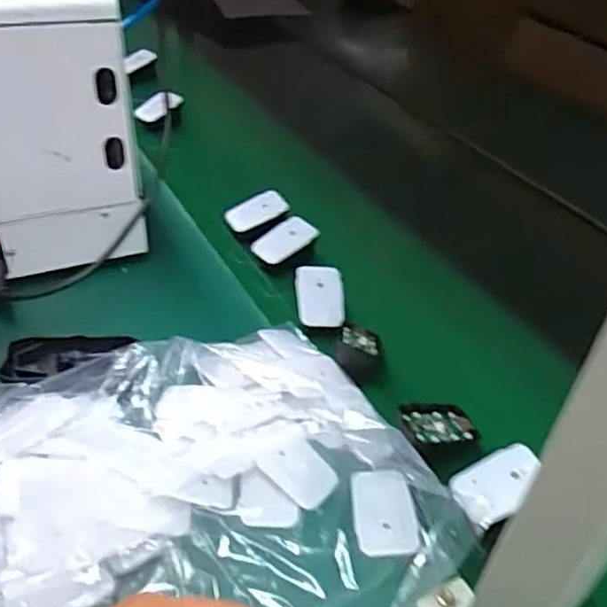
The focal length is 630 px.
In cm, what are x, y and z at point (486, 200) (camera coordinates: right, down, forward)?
(50.0, -28.0, 169.2)

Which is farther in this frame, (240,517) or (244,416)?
(244,416)

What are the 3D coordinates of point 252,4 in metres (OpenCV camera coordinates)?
(-0.121, -0.722, 1.513)

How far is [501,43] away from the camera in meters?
1.522

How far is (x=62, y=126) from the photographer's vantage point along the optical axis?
1.848 ft

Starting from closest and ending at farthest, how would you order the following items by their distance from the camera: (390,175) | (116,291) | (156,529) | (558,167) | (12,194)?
(156,529) → (12,194) → (116,291) → (558,167) → (390,175)

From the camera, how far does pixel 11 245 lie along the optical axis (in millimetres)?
611

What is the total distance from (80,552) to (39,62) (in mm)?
384

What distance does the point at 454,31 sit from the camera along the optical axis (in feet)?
5.167

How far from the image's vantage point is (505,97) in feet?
5.095

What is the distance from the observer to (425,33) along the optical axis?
5.276 feet

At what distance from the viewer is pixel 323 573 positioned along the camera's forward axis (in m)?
0.433

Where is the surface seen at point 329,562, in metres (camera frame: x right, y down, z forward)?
(0.018, 0.180, 0.439)

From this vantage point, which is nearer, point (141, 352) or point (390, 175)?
point (141, 352)

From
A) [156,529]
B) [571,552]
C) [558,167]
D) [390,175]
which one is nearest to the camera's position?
[571,552]

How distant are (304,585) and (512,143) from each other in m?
1.409

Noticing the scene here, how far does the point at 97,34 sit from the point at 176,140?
465 mm

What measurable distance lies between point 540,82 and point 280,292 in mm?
1100

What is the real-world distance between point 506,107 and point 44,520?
147.3 cm

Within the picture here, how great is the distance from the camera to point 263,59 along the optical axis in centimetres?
183.8

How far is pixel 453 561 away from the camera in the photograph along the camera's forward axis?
1.400ft

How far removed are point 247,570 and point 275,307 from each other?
1.134ft

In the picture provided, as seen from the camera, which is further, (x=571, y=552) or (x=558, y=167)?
(x=558, y=167)
